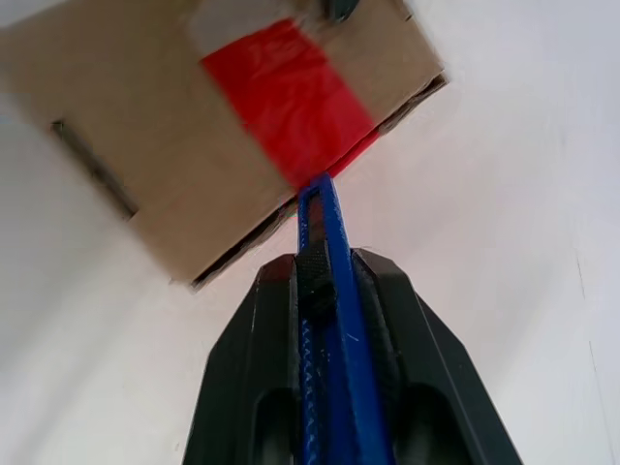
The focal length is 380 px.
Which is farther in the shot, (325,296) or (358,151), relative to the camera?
(358,151)

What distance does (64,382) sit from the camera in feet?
0.540

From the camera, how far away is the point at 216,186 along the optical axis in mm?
126

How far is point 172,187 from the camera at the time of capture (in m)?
0.120

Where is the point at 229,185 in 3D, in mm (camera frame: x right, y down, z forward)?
(-25, -16, 127)

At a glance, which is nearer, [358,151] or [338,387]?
[338,387]

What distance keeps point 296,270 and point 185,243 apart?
0.053 metres

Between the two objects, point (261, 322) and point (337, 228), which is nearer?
point (261, 322)

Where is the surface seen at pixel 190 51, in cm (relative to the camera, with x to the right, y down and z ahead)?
(-3.8, -6.1, 12.7)

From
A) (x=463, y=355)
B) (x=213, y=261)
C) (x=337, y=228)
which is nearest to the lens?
(x=463, y=355)

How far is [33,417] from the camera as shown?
16.2cm

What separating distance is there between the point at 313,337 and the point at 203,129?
8.4 cm

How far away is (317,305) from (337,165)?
0.264 ft

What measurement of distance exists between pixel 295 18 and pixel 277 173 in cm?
6.2

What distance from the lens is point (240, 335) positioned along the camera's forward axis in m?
0.066

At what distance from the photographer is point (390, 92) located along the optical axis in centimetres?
15.5

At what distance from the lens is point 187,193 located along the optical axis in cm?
12.2

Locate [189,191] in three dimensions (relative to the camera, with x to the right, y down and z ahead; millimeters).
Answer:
(-37, -13, 122)

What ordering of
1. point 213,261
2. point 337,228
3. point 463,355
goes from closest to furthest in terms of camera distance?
point 463,355, point 337,228, point 213,261

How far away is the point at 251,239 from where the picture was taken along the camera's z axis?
13.1cm

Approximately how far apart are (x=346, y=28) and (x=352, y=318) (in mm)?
127

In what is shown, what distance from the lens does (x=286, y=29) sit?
0.467ft

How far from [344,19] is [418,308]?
0.128m
